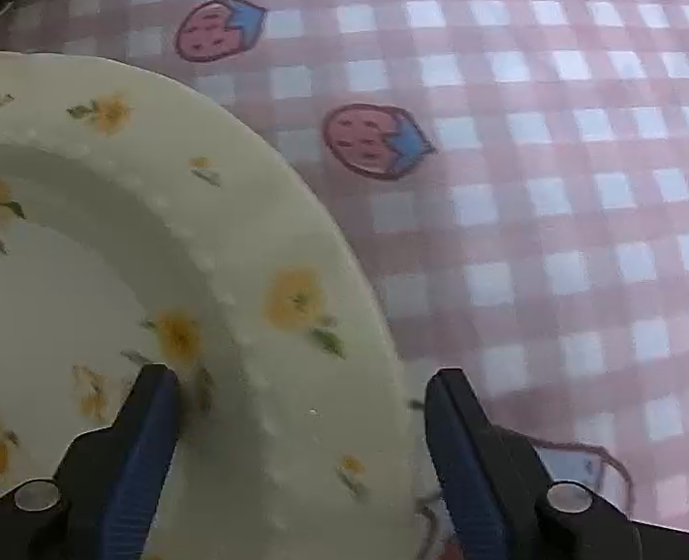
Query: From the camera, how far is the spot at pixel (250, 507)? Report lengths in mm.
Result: 107mm
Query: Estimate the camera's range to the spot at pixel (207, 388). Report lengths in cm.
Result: 11.6cm
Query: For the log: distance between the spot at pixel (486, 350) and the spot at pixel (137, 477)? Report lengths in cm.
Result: 10.3cm
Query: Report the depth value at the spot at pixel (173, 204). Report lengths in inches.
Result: 4.6in
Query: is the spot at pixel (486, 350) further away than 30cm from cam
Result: no
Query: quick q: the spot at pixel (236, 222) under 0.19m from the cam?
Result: yes
